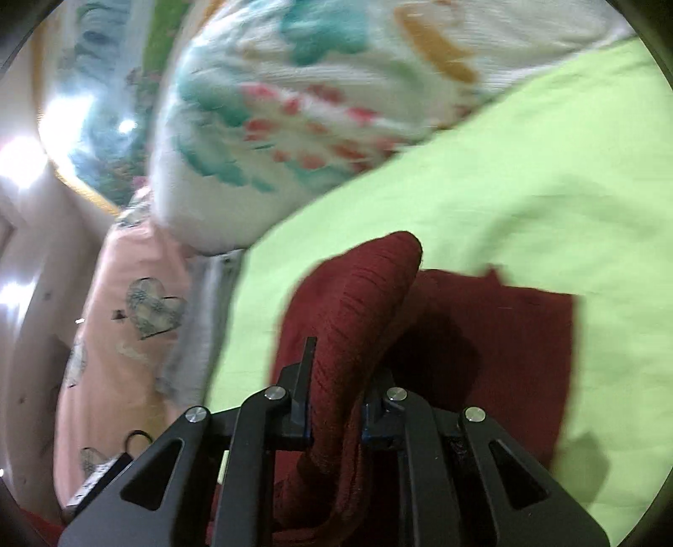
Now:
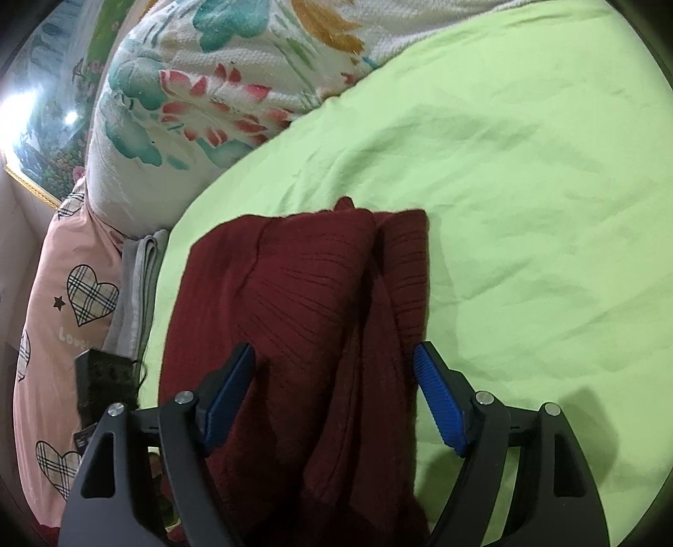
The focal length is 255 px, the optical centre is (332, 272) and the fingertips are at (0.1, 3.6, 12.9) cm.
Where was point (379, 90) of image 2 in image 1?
[503, 134]
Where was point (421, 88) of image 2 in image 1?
[555, 145]
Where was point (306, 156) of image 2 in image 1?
[428, 199]
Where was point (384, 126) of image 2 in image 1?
[533, 191]
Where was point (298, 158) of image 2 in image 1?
[416, 199]
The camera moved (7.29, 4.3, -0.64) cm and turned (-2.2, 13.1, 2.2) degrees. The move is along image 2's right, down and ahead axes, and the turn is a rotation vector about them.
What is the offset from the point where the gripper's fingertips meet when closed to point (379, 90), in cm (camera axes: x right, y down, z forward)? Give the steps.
Same point in image 1: (503, 134)
Lens distortion: too large to triangulate
Depth ≈ 21.9 cm
Right of the camera ≈ 5.0 cm
Down from the camera ≈ -19.4 cm
Offset = (right, down, depth) - fingertips = (5.0, -19.4, 21.9) - (0.1, 3.6, 12.9) = (4.9, -23.0, 9.0) cm
Between the fingers? no
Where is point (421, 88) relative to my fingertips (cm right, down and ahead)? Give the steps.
Same point in image 1: (555, 145)
Lens distortion: significant, but it mostly cancels in the depth
With the camera's turn undone = (555, 145) rotated by (2.2, -13.1, -2.2) degrees = (467, 146)
Parallax in y = 146 - 88 = 58 px
Pixels from centre = 146 - 272 = -126 px
Depth = (focal length · move down - pixels from centre · move ahead) / parallax = (255 · 4.3 - (-126) · (-0.64)) / 58 = (1096.5 - 80.64) / 58 = 1015.86 / 58 = 17.5 cm
Right of the camera ≈ 8.0 cm
Down from the camera ≈ -16.5 cm
Offset = (right, down, depth) - fingertips = (8.0, -16.5, 17.5) - (0.1, 3.6, 12.9) = (7.9, -20.1, 4.6) cm
Between the fingers? no
